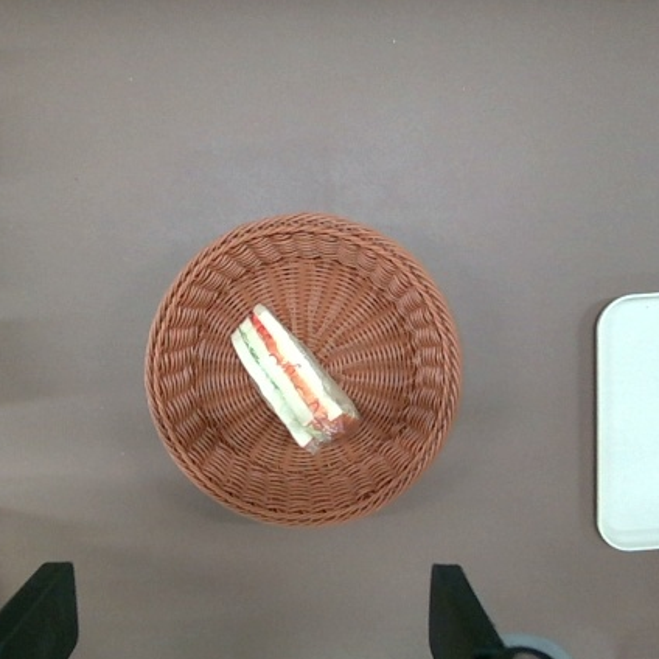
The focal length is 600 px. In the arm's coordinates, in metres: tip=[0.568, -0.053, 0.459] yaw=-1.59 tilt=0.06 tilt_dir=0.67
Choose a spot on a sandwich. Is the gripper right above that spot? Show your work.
Sandwich: pixel (291, 378)
Where the gripper would land: (301, 391)
Error right in the picture ≈ -0.008 m
Error up in the picture ≈ 0.010 m
Picture right, in the arm's axes = (cos(yaw), sin(yaw)) = (cos(-1.59), sin(-1.59)) = (-0.019, -1.000)
Picture up, in the arm's axes = (-sin(yaw), cos(yaw)) = (1.000, -0.019)
Move = error right × picture right + error up × picture up = -0.008 × (-0.019, -1.000) + 0.010 × (1.000, -0.019) = (0.010, 0.008) m
Target = tip + move = (0.568, -0.053) + (0.010, 0.008) = (0.578, -0.045) m
Distance to move = √(0.010² + 0.008²) = 0.013 m
Lined up (within 0.02 m)? 0.013 < 0.02, so yes
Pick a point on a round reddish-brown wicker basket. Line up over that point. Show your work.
Round reddish-brown wicker basket: pixel (188, 418)
Where the gripper would land: (301, 391)
Error right in the picture ≈ -0.114 m
Error up in the picture ≈ -0.038 m
Picture right, in the arm's axes = (cos(yaw), sin(yaw)) = (cos(-1.59), sin(-1.59)) = (-0.019, -1.000)
Picture up, in the arm's axes = (-sin(yaw), cos(yaw)) = (1.000, -0.019)
Move = error right × picture right + error up × picture up = -0.114 × (-0.019, -1.000) + (-0.038) × (1.000, -0.019) = (-0.036, 0.115) m
Target = tip + move = (0.568, -0.053) + (-0.036, 0.115) = (0.532, 0.062) m
Distance to move = √((-0.036)² + 0.115²) = 0.121 m
Already lined up (within 0.02 m)? 0.121 ≥ 0.02, so no
